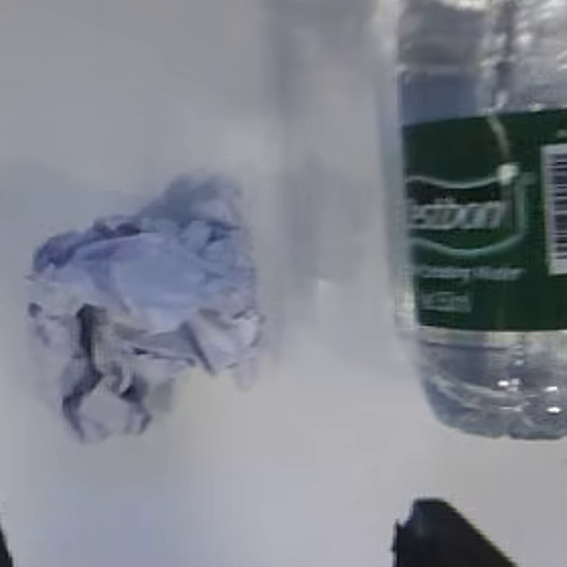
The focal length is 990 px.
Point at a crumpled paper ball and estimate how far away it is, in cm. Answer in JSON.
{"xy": [144, 302], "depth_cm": 23.7}
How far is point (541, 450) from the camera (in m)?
0.307
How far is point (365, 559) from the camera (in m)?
0.315
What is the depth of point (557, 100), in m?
0.238
